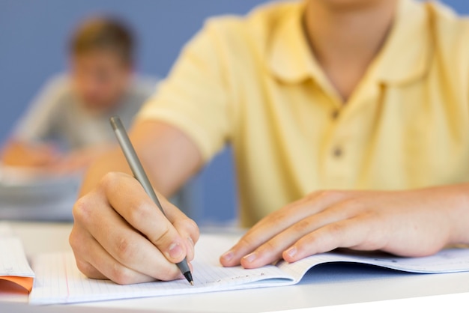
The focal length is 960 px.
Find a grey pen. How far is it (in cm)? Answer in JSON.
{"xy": [142, 177], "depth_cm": 74.2}
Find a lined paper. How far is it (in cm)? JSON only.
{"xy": [204, 275], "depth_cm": 72.1}
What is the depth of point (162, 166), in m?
1.092
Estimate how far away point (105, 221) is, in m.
0.714
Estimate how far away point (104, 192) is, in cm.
72.9
